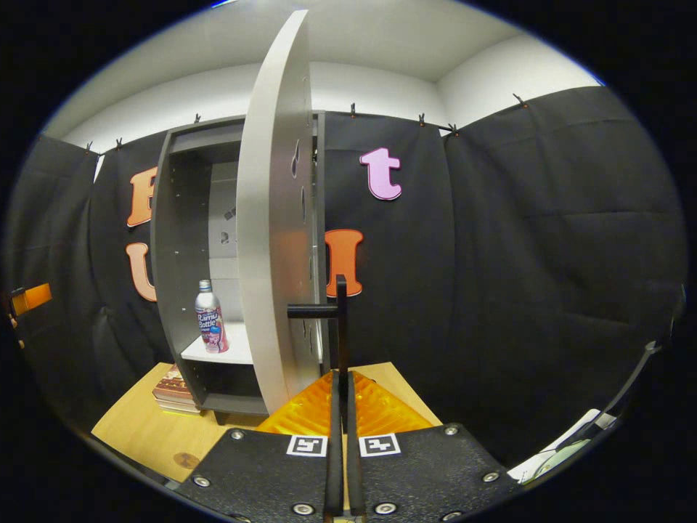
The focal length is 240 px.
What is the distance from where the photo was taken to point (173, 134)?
0.285m

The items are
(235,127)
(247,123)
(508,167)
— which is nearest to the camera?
(247,123)

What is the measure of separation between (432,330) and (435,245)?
460 mm

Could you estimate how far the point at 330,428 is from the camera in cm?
7.2

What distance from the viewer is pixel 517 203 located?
689mm

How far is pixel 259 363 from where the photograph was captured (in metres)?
0.101

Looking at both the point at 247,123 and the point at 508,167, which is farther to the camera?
the point at 508,167

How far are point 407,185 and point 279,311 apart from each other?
3.329 feet

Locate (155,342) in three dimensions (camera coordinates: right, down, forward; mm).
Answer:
(-900, 426, 743)

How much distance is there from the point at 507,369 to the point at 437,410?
2.013 ft

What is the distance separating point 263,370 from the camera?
102 mm

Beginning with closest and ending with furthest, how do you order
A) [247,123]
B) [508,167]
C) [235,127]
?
[247,123]
[235,127]
[508,167]

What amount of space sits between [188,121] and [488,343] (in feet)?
5.728

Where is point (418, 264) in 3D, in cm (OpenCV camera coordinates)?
(31.3, 1.2, 100.4)

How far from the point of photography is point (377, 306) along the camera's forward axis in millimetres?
974

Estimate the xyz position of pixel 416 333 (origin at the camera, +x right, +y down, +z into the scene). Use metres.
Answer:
(0.324, 0.381, 1.021)

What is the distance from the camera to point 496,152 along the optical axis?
2.434 feet

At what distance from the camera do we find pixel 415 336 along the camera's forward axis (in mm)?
1022

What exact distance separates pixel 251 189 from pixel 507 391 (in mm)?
1068

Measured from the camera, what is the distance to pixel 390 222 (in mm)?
969

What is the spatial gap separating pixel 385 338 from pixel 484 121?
48.98 inches

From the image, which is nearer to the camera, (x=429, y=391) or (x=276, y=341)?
(x=276, y=341)
